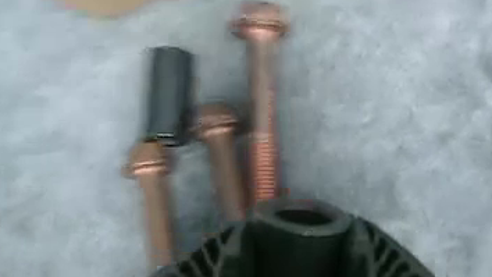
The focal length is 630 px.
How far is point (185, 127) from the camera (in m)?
0.23
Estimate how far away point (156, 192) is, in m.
0.22
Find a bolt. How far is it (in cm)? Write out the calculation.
Position in the image: (216, 117)
Edge pixels: (215, 103), (223, 214)
Apparent size = sqrt((223 - 215)^2 + (214 - 103)^2) = 111 px
True size ≈ 3.8 cm
Distance from the camera = focal length * true size / apparent size = 630 * 3.8 / 111 = 21.6 cm
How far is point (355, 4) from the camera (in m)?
0.21
